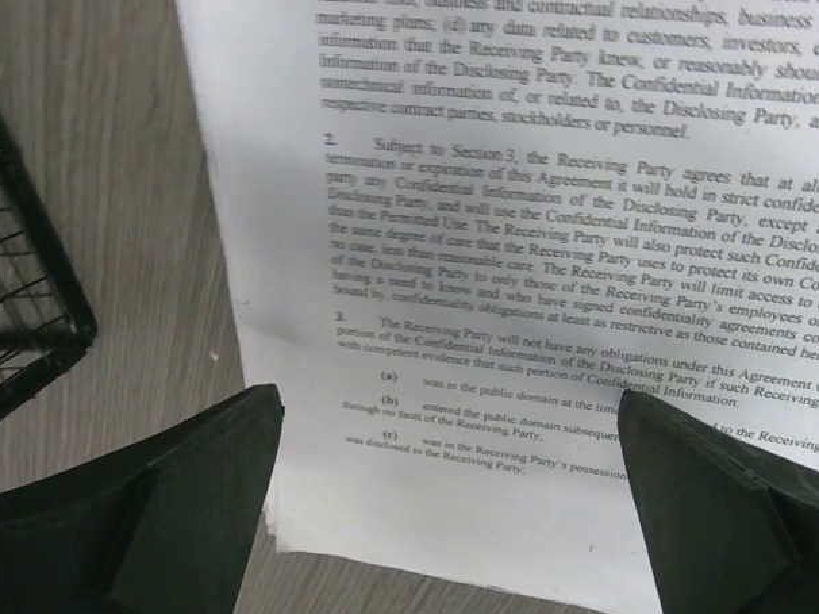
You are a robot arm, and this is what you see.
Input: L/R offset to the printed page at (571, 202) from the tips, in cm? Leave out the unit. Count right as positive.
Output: +3.0
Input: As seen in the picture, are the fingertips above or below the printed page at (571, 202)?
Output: below
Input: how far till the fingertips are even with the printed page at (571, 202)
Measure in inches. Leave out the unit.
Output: 1.2
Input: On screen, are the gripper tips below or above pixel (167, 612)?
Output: above
